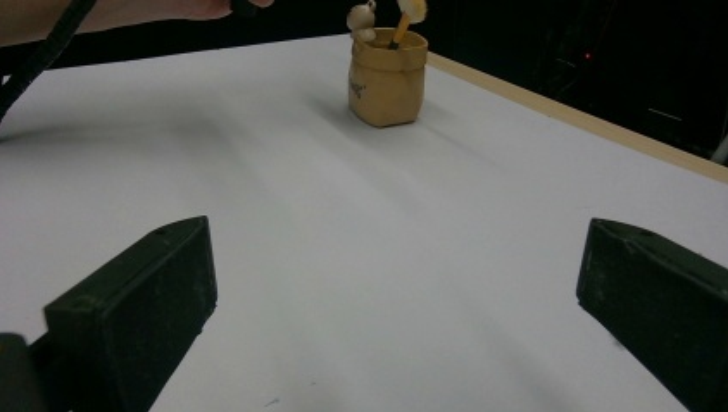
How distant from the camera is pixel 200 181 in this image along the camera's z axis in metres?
0.292

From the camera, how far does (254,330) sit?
19.0 centimetres

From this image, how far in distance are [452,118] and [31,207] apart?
0.368m

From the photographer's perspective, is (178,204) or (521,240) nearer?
(521,240)

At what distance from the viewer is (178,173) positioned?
30.1 centimetres

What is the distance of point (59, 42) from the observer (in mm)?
292

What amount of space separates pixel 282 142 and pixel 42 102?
0.917 ft

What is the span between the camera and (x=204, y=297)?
83mm

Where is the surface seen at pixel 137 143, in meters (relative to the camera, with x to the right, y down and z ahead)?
(-0.204, -0.056, 0.335)

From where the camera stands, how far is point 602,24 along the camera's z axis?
1.561 m

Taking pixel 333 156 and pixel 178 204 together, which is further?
pixel 333 156

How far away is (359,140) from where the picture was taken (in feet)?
1.161

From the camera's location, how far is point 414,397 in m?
0.165

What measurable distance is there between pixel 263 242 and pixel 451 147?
0.643 feet

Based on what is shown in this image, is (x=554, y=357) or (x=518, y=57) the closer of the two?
(x=554, y=357)

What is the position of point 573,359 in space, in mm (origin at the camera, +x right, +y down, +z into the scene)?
(102, 75, 182)

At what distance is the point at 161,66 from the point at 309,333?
1.544 ft

